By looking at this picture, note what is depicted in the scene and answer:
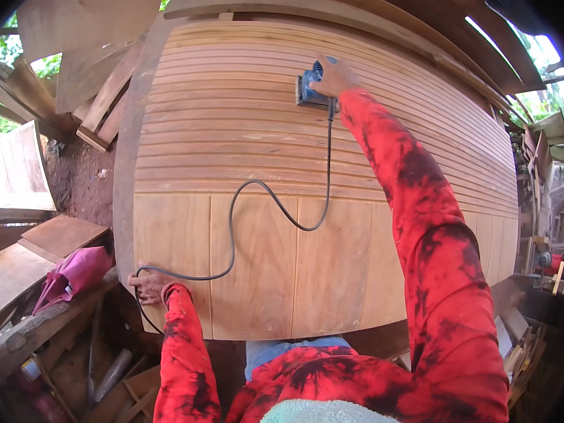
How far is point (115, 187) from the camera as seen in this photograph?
532 millimetres

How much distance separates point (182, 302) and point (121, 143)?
538mm

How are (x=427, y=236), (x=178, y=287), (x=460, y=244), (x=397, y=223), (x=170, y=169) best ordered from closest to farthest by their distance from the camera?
(x=460, y=244) → (x=427, y=236) → (x=397, y=223) → (x=178, y=287) → (x=170, y=169)

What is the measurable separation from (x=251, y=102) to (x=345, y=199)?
0.359 metres

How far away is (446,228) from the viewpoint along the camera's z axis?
176mm

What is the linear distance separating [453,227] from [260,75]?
594 millimetres

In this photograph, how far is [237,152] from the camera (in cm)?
51.4

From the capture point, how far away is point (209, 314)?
1.605 feet

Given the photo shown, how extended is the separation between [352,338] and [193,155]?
1715 millimetres

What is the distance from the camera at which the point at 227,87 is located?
20.34 inches

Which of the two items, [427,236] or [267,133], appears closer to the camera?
[427,236]

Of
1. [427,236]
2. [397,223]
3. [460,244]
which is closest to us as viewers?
[460,244]

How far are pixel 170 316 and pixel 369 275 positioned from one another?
52.1 centimetres

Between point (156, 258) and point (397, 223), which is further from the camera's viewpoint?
point (156, 258)

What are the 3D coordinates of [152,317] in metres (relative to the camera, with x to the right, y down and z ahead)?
(-0.354, 0.288, 0.464)

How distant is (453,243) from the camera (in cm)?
16.4

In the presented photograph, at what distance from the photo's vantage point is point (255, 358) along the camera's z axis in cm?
54.2

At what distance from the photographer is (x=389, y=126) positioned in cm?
25.9

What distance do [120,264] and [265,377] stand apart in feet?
1.801

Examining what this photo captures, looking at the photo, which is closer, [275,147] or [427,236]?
[427,236]

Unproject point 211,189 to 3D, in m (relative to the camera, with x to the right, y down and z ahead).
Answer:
(-0.169, -0.055, 0.499)

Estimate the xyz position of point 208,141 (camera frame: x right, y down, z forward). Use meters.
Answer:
(-0.182, -0.178, 0.503)

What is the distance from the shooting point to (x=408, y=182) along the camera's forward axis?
23.4 cm
